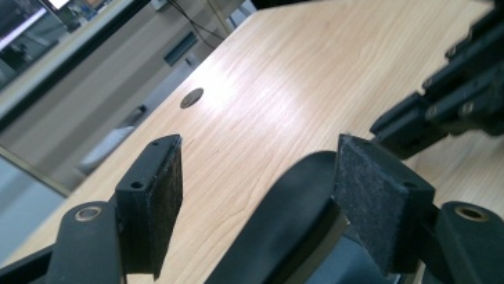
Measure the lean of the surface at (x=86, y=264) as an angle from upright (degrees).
54°

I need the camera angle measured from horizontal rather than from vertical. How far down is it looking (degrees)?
37°

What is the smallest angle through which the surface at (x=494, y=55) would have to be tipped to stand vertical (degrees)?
17°

